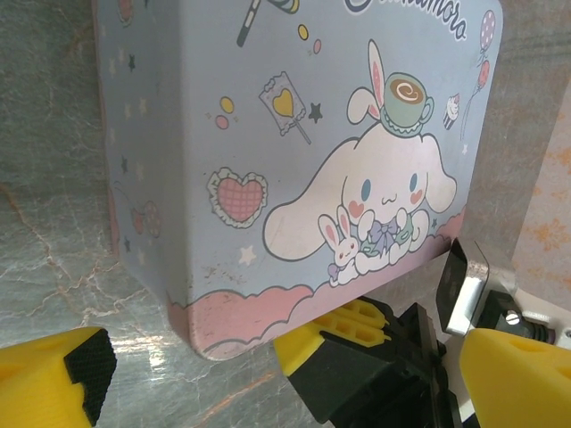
To be level with the cartoon tin box at (292, 140), the gripper must still advance 1.1 in.
From the wrist cam's viewpoint, getting the tool on the cartoon tin box at (292, 140) means going up.
